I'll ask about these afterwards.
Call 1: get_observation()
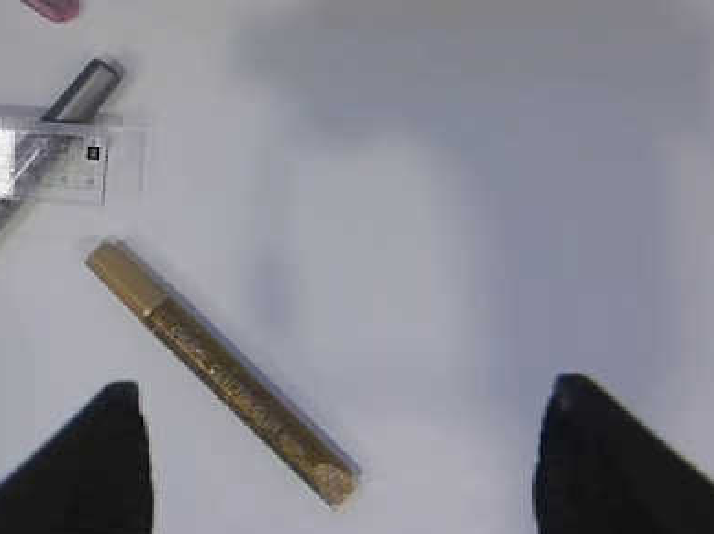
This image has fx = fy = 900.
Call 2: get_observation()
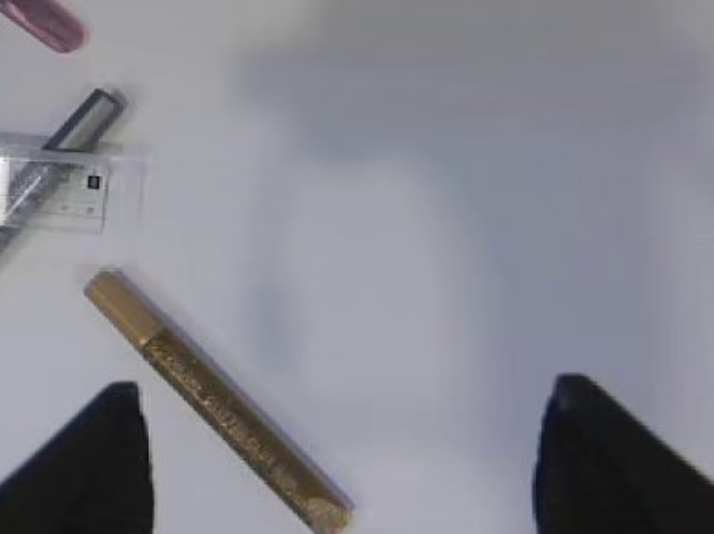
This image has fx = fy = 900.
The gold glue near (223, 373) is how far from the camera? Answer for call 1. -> roughly 33.0 centimeters
